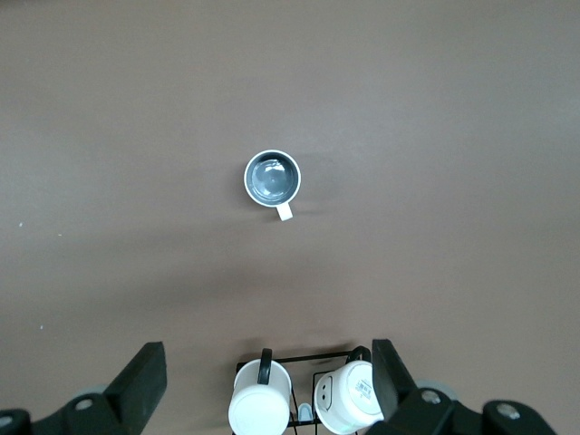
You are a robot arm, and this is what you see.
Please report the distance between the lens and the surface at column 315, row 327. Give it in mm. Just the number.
645
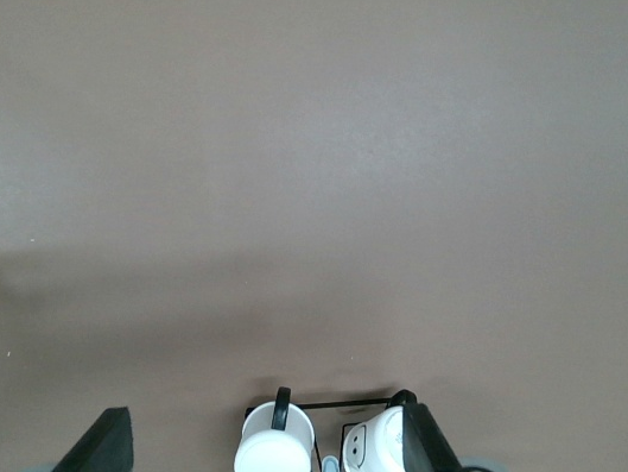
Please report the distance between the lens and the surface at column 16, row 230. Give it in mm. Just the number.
631
